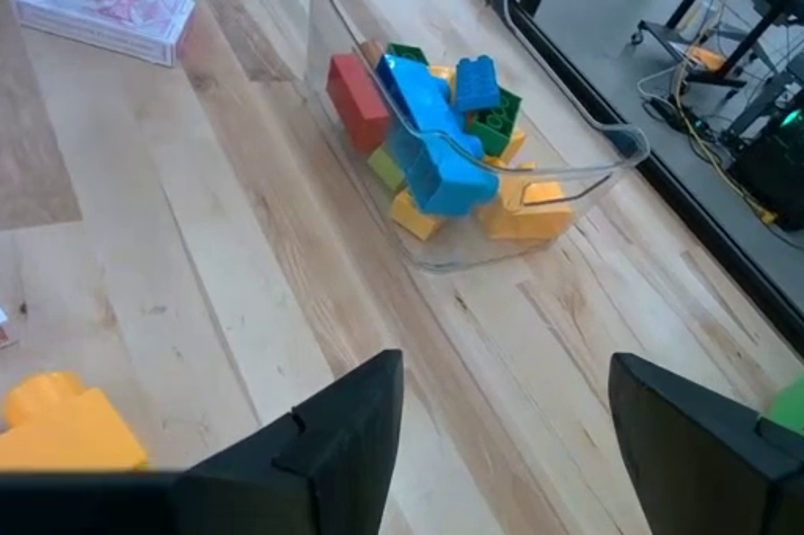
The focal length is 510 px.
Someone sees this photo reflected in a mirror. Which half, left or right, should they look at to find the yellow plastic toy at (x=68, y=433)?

right

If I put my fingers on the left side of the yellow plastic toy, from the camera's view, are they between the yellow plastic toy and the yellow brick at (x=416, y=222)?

no

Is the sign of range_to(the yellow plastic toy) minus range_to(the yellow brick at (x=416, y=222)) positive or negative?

negative

